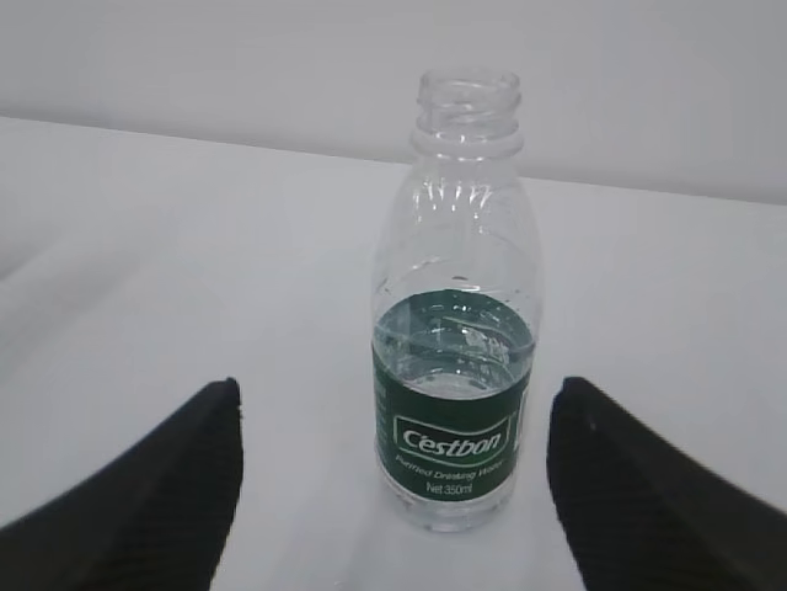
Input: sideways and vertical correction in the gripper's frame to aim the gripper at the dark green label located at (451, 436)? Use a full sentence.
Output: It's 2 cm right and 6 cm down in the gripper's frame.
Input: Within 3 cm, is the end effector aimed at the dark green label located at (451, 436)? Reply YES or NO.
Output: NO
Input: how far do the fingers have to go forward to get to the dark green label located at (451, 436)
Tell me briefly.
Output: 7 cm forward.
